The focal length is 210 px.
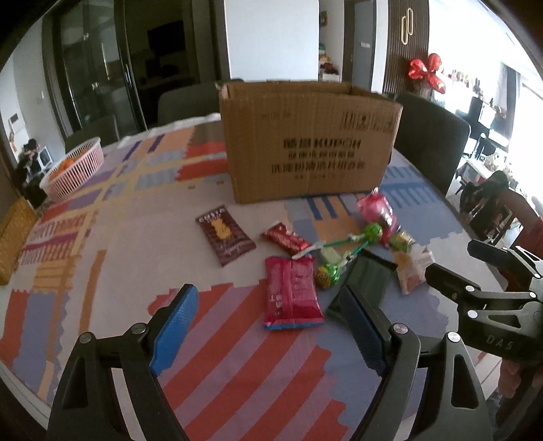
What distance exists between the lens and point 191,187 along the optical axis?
13.24 inches

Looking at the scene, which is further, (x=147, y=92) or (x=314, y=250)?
(x=147, y=92)

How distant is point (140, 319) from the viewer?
0.612ft

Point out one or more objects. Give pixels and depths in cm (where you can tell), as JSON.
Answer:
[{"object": "dark green packet", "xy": [365, 282], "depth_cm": 20.0}, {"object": "pale Denmark packet", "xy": [412, 268], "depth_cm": 19.0}, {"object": "red packet", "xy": [292, 297], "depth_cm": 18.9}, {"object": "brown packet", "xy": [226, 235], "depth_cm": 25.1}, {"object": "small red bar", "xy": [286, 238], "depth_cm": 23.3}, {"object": "tan woven box", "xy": [12, 237]}]

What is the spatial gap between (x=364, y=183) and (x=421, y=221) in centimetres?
11.4

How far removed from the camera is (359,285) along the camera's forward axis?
198 mm

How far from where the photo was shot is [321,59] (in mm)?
2726

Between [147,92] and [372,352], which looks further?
[147,92]

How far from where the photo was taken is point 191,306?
10.1 cm

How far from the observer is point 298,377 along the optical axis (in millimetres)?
151

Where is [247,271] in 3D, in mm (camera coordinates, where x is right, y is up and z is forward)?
(-23, -45, 227)

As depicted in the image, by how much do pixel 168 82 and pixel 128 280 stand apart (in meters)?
3.342

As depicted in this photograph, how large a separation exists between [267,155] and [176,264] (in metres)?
0.172

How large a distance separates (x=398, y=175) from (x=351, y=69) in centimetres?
352.3

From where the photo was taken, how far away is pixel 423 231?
0.831ft

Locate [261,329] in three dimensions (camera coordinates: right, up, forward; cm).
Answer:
(-0.7, -9.4, 18.4)

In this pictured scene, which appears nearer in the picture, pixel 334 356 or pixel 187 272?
pixel 334 356

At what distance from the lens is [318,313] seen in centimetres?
18.1
